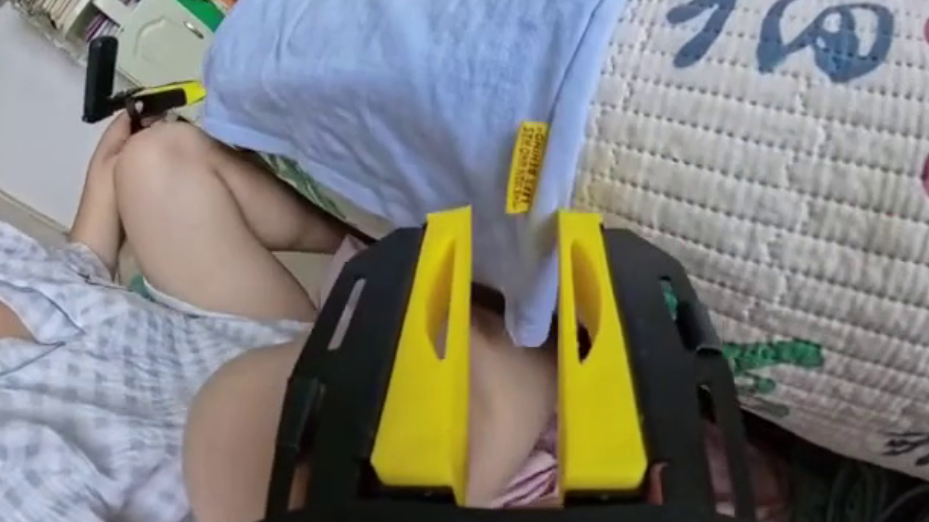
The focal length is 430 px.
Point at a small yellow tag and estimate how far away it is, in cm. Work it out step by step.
Pixel: (528, 154)
Endpoints: (516, 213), (535, 123)
Span in pixels = √((535 - 516)² + (213 - 123)²) = 92 px
Real span ≈ 3.8 cm
Distance = focal length · real span / span in pixels = 430 · 3.8 / 92 = 17.8 cm
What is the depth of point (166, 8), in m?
1.378
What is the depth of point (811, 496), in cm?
28.3
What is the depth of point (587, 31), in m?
0.172
